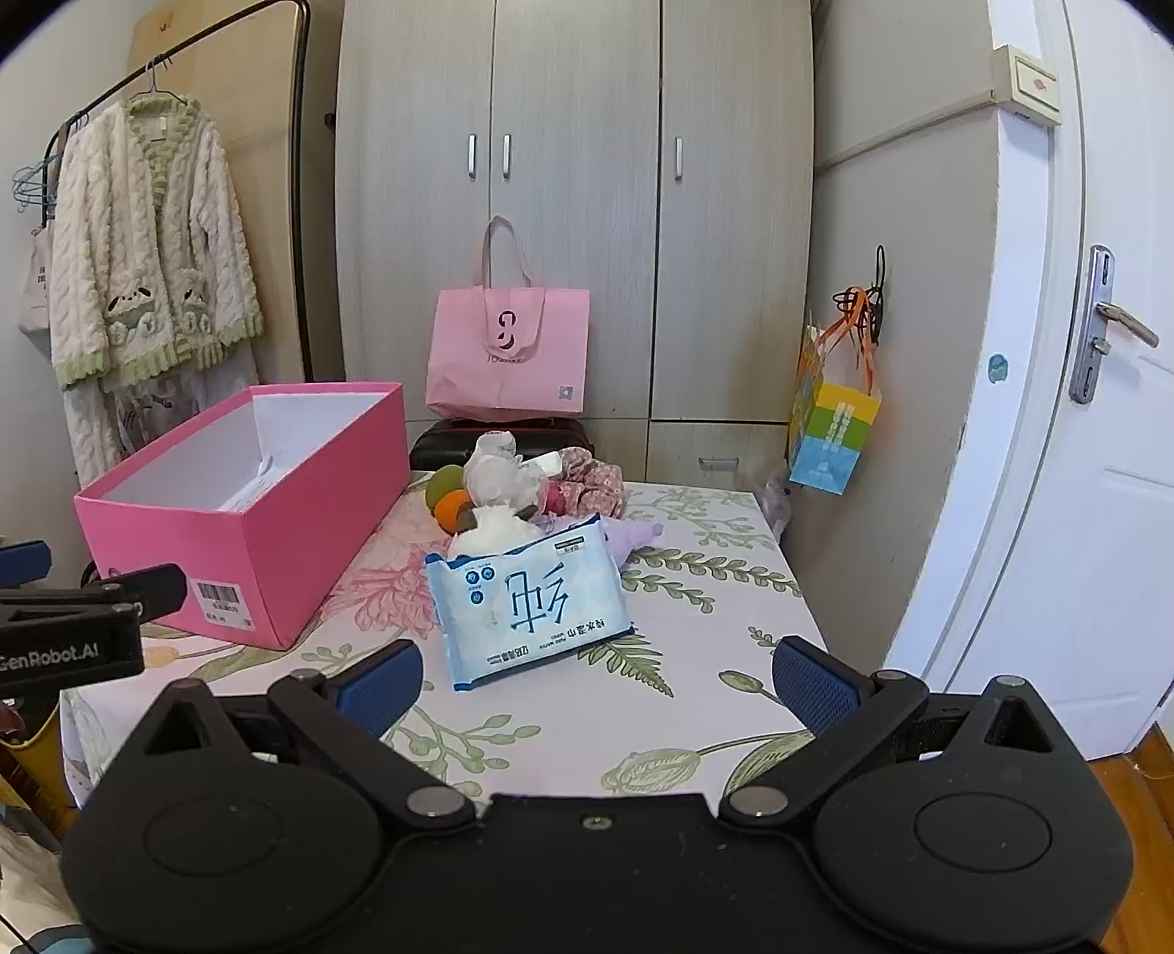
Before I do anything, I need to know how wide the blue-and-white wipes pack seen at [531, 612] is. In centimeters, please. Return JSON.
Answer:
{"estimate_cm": 7.3}
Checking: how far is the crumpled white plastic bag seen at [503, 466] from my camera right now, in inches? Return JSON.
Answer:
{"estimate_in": 16.3}
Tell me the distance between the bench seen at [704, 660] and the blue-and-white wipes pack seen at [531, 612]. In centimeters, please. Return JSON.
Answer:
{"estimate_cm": 12.0}
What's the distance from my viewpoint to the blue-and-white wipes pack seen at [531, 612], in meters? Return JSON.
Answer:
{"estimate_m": 0.334}
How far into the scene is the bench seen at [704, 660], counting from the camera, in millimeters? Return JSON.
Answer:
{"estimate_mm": 353}
